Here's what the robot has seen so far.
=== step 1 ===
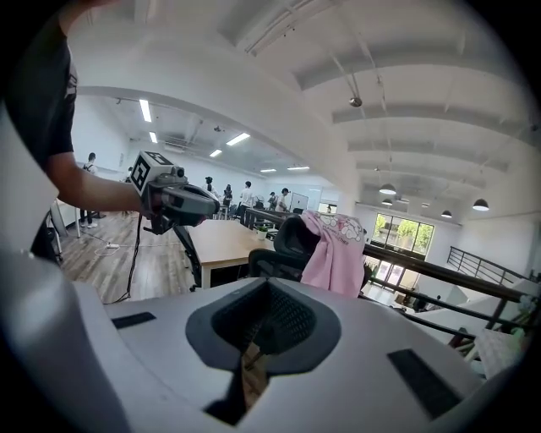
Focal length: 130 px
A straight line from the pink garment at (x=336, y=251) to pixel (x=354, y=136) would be 470 cm long.
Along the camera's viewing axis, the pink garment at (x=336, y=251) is 28 cm out.
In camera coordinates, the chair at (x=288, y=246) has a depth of 48 cm.
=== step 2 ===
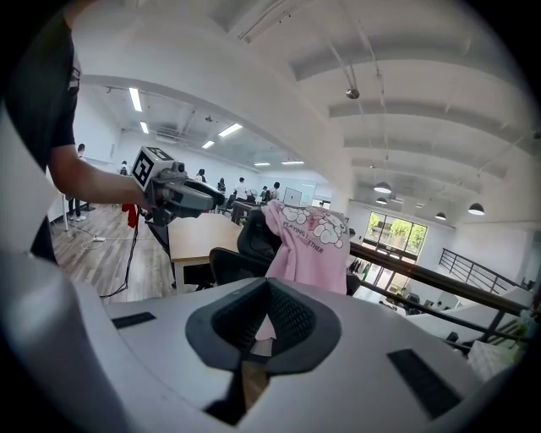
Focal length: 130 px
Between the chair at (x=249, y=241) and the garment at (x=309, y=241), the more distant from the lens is the chair.
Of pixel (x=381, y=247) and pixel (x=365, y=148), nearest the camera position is pixel (x=365, y=148).
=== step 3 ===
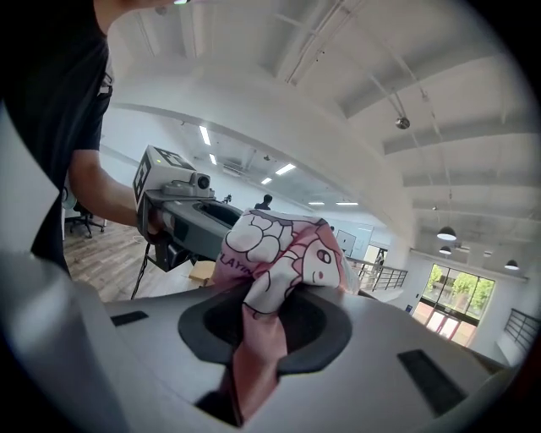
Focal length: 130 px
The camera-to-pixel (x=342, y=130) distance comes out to 208 cm.
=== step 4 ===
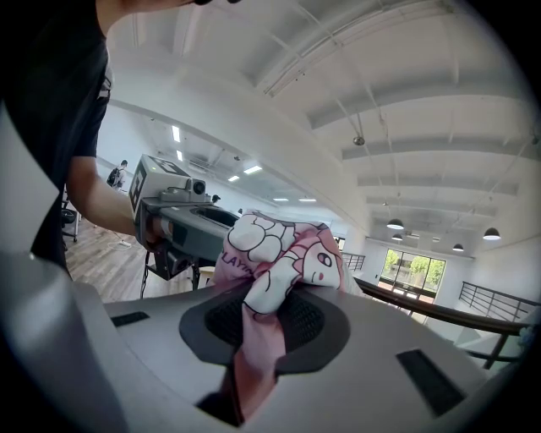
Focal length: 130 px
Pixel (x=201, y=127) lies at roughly 149 cm from the camera.
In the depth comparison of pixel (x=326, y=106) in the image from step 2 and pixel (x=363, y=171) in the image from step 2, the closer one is pixel (x=326, y=106) in the image from step 2.
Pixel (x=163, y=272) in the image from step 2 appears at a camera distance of 131 cm.
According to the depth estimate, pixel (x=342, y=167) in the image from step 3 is 218 cm from the camera.
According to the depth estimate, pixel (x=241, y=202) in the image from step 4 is 700 cm from the camera.
